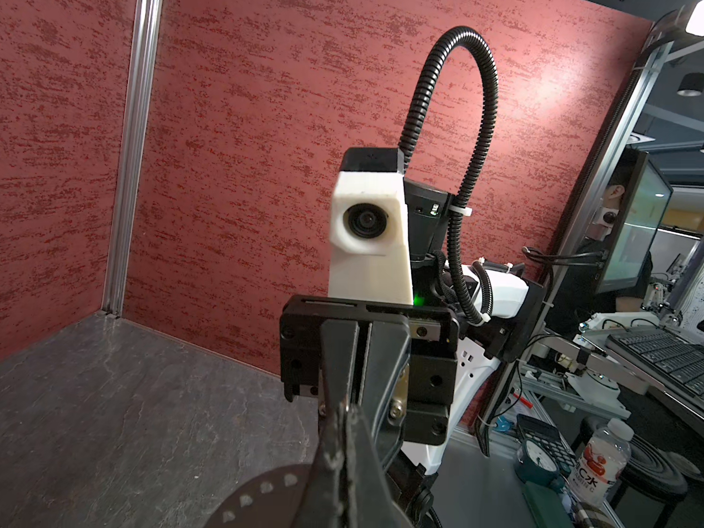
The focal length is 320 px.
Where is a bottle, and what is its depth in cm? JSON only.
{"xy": [608, 450], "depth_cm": 66.4}
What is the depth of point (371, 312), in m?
0.18
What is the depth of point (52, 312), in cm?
70.3
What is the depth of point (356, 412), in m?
0.09
